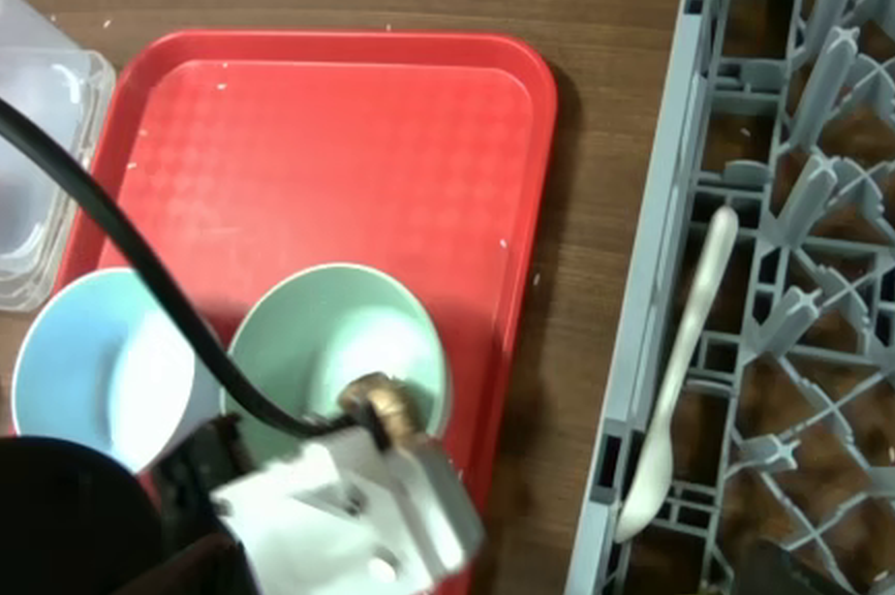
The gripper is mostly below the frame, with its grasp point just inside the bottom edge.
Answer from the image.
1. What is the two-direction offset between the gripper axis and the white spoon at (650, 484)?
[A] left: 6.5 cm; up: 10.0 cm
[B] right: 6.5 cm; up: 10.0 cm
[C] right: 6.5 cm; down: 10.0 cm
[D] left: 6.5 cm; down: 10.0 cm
[C]
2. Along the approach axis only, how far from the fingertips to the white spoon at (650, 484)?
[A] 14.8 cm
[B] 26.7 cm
[A]
